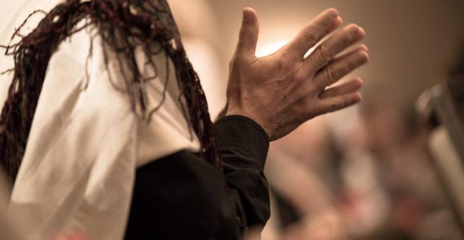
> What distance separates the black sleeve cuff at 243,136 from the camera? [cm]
114.9
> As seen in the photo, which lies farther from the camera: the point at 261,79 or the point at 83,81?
point at 261,79
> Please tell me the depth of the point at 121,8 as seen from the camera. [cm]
100.3
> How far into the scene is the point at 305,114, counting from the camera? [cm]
125.4
